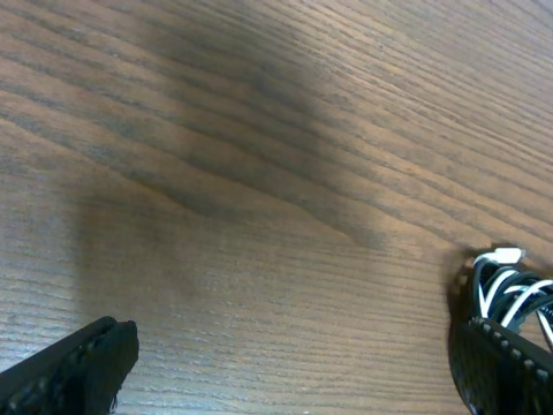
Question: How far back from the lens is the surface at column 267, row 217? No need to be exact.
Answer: I'd estimate 0.19 m.

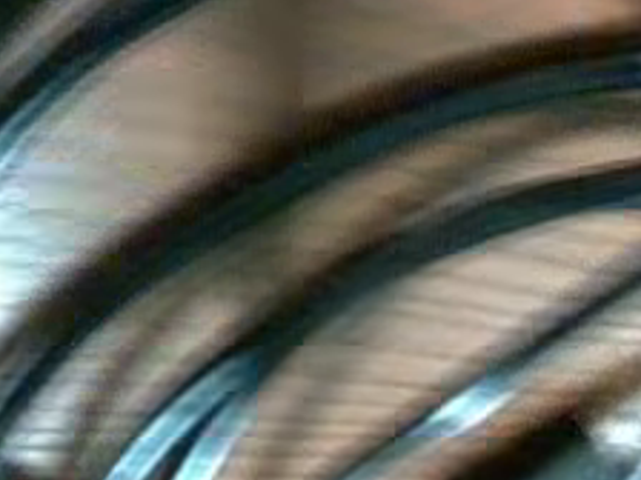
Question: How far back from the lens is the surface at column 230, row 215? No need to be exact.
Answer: I'd estimate 0.10 m.

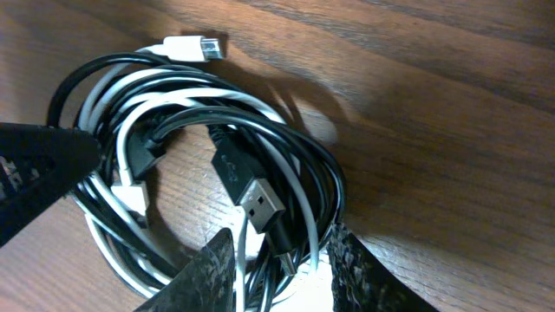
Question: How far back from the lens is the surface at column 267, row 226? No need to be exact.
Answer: I'd estimate 0.09 m.

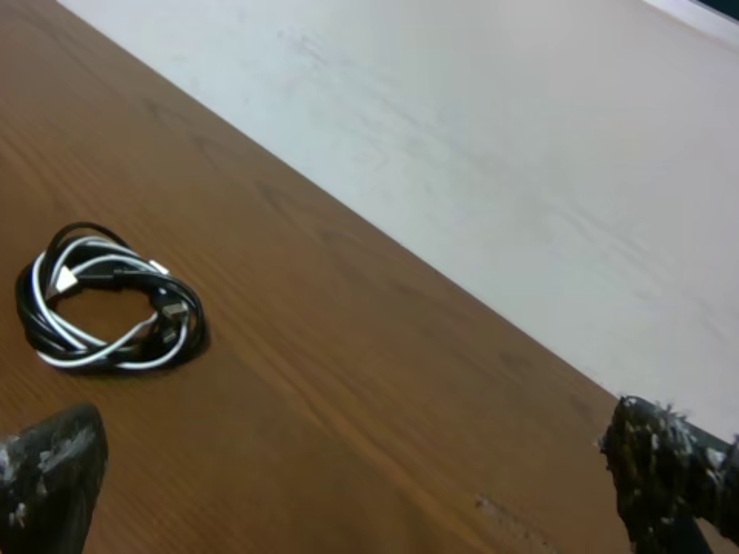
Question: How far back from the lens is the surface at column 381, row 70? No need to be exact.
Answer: I'd estimate 0.60 m.

